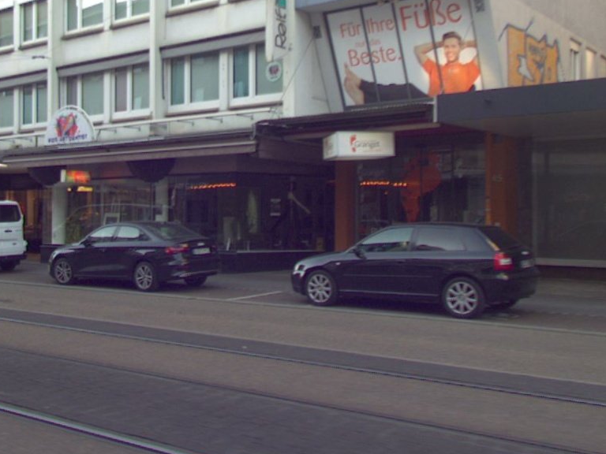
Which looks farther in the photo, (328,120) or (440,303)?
(328,120)

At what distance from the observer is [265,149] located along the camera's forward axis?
713 inches

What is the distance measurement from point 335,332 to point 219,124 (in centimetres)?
1107

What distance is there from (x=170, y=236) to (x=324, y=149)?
5608 mm

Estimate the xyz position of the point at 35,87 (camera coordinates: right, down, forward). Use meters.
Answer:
(-8.84, -4.48, 25.02)

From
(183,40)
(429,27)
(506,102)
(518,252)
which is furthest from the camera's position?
(183,40)

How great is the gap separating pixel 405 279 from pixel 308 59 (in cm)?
819

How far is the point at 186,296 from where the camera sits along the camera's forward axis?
1559 centimetres

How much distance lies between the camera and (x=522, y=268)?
40.9 ft

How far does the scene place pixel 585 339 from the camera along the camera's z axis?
1061 cm

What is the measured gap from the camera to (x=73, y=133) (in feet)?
70.7

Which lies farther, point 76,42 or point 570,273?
point 76,42

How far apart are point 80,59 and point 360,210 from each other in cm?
987

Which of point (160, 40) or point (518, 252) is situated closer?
point (518, 252)

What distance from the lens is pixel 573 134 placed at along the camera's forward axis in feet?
59.9

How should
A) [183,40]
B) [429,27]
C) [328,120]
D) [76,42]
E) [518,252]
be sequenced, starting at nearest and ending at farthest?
1. [518,252]
2. [328,120]
3. [429,27]
4. [183,40]
5. [76,42]

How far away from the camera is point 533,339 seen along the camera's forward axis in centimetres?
1046

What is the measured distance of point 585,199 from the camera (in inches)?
716

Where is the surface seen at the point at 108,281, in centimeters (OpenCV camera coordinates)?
(-420, 115, 1663)

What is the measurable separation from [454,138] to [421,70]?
169 centimetres

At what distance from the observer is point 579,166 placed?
1821 centimetres

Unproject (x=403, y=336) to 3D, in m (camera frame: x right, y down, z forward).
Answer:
(1.24, 1.35, 10.40)

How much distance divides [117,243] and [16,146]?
35.6ft
